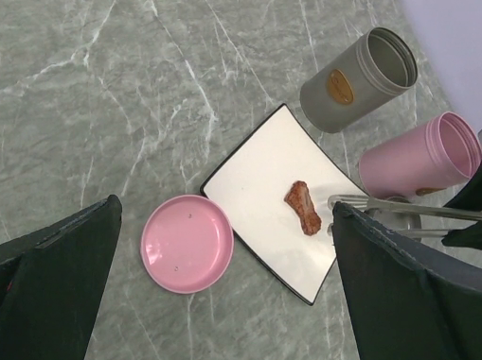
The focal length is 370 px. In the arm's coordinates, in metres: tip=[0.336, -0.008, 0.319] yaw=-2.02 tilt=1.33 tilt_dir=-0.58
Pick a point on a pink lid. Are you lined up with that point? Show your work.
Pink lid: pixel (187, 233)
Spot straight below the gripper: (109, 282)
Gap right in the picture ≈ 0.081 m
Gap up in the picture ≈ 0.061 m
Picture right, in the arm's axes = (cos(yaw), sin(yaw)) = (cos(-2.02), sin(-2.02)) = (-0.434, -0.901)
Picture up, in the arm's axes = (-sin(yaw), cos(yaw)) = (0.901, -0.434)
Move = gap right × picture right + gap up × picture up = 0.081 × (-0.434, -0.901) + 0.061 × (0.901, -0.434) = (0.020, -0.099) m
Target = tip + move = (0.336, -0.008) + (0.020, -0.099) = (0.356, -0.107) m
Length of the move = √(0.020² + (-0.099)²) = 0.101 m
Lined up (within 0.02 m)? 0.101 ≥ 0.02, so no
